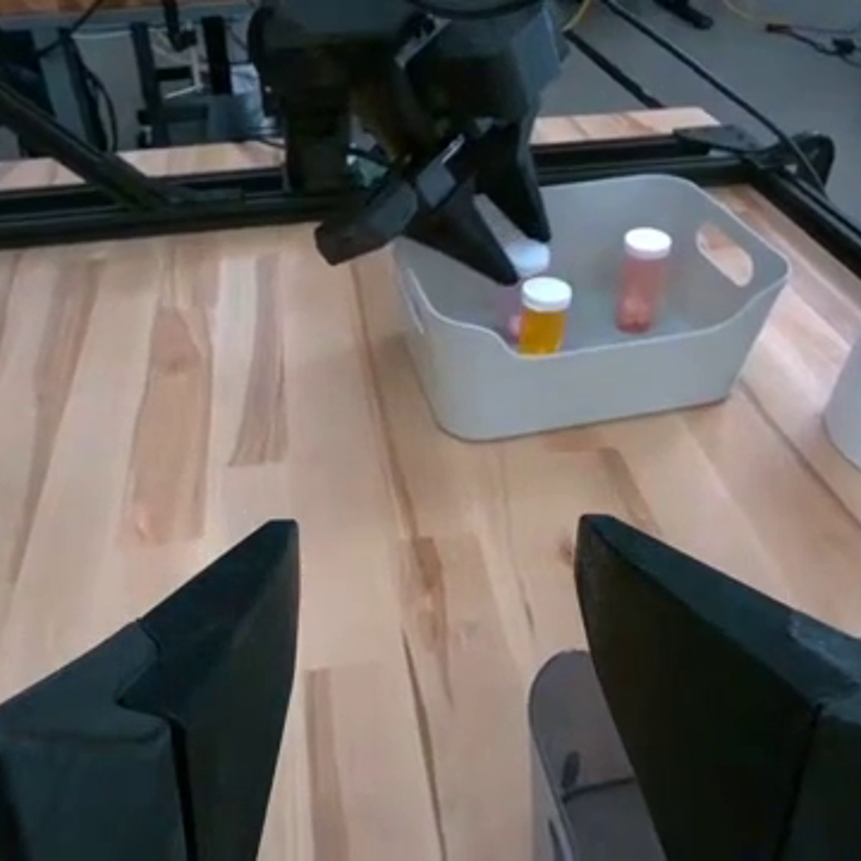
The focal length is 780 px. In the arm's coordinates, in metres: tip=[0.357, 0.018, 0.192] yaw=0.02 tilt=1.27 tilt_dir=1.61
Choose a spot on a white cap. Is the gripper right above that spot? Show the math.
White cap: at (546, 290)
Going straight down, the gripper lands: below the picture
Error right in the picture ≈ 0.073 m
Error up in the picture ≈ 0.304 m
Picture right, in the arm's axes = (cos(yaw), sin(yaw)) = (cos(0.02), sin(0.02)) = (1.000, 0.020)
Picture up, in the arm's axes = (-sin(yaw), cos(yaw)) = (-0.020, 1.000)
Move = error right * picture right + error up * picture up = 0.073 * (1.000, 0.020) + 0.304 * (-0.020, 1.000) = (0.067, 0.305) m
Goal = tip + move = (0.357, 0.018) + (0.067, 0.305) = (0.424, 0.323) m
Distance to move = sqrt(0.067^2 + 0.305^2) = 0.312 m
Lined up (within 0.02 m)? 0.312 >= 0.02, so no
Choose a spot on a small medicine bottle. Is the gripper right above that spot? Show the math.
Small medicine bottle: at (649, 242)
Going straight down, the gripper lands: below the picture
Error right in the picture ≈ 0.141 m
Error up in the picture ≈ 0.352 m
Picture right, in the arm's axes = (cos(yaw), sin(yaw)) = (cos(0.02), sin(0.02)) = (1.000, 0.020)
Picture up, in the arm's axes = (-sin(yaw), cos(yaw)) = (-0.020, 1.000)
Move = error right * picture right + error up * picture up = 0.141 * (1.000, 0.020) + 0.352 * (-0.020, 1.000) = (0.134, 0.355) m
Goal = tip + move = (0.357, 0.018) + (0.134, 0.355) = (0.491, 0.373) m
Distance to move = sqrt(0.134^2 + 0.355^2) = 0.379 m
Lined up (within 0.02 m)? 0.379 >= 0.02, so no
